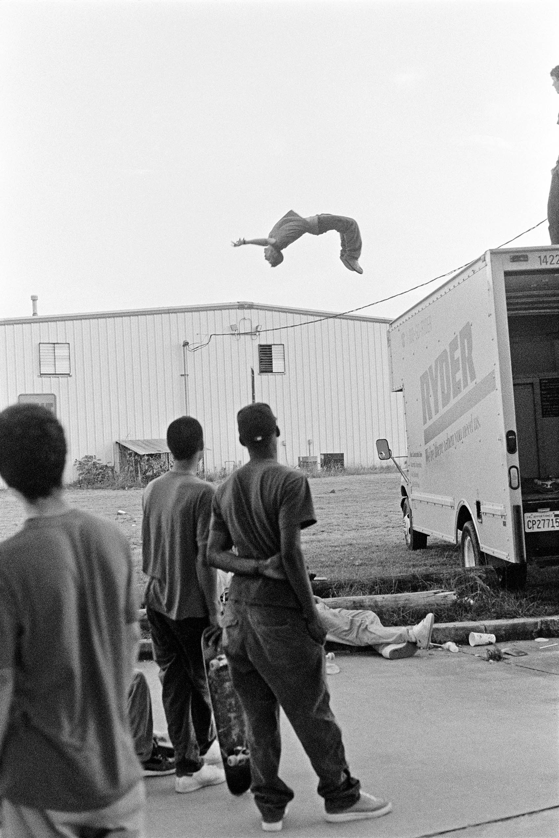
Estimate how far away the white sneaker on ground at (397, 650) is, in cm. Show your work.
Opposite edges: (380, 652), (417, 648)
Physical size ≈ 29.5 cm
Apparent size = sqrt((417 - 380)^2 + (652 - 648)^2) = 37 px
Focal length ≈ 920 px
Distance = focal length * physical size / apparent size = 920 * 29.5 / 37 = 733.5 cm
